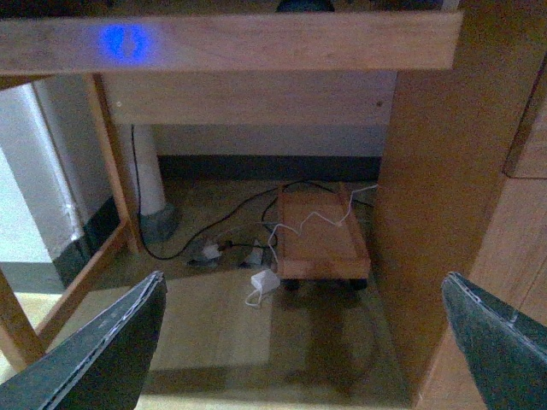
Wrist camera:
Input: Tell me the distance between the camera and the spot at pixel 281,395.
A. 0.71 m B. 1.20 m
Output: A
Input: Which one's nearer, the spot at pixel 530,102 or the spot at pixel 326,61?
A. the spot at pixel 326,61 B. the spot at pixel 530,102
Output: A
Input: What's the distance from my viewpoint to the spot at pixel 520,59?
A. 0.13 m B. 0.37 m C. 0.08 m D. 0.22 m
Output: B
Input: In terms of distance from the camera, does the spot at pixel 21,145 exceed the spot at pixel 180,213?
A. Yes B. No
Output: B
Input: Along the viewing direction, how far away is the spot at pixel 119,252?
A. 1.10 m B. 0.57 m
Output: A
